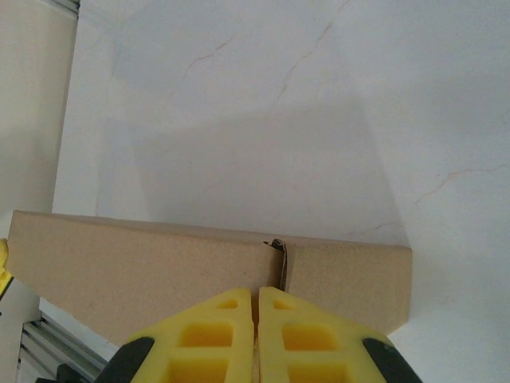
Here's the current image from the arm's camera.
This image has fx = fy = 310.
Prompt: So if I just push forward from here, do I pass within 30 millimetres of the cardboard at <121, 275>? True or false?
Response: false

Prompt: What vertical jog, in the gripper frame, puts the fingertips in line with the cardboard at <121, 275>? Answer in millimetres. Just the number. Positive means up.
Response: -27

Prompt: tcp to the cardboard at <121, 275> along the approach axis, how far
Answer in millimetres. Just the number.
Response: 42

